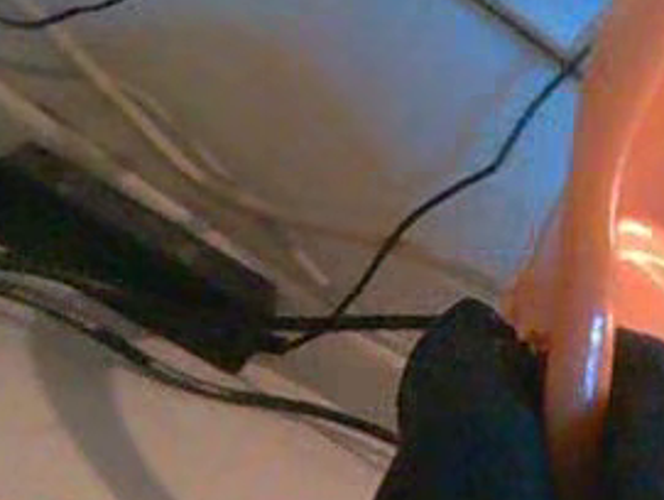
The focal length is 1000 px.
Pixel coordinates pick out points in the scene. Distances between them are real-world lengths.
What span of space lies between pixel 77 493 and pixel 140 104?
224 millimetres

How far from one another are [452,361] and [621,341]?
0.62 inches

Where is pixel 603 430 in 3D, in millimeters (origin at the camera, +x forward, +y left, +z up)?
(75, -21, -14)

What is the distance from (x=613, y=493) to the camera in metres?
0.070

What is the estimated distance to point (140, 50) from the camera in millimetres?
483

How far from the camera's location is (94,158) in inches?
19.30

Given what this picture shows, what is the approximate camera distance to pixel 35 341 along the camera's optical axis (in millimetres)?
384

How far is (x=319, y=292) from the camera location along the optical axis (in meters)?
0.493

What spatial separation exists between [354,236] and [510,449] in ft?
1.381

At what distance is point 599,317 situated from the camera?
0.078 meters

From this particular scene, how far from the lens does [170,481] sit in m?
0.355

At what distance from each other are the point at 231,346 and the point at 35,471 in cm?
15.3

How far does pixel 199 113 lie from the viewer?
486mm

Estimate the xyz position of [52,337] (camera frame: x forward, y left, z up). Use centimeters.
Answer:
(39.5, 10.6, -3.5)

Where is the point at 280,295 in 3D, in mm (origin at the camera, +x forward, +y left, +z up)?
(494, 24, -24)

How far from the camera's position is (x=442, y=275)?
19.11 inches

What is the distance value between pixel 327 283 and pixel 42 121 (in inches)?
6.08
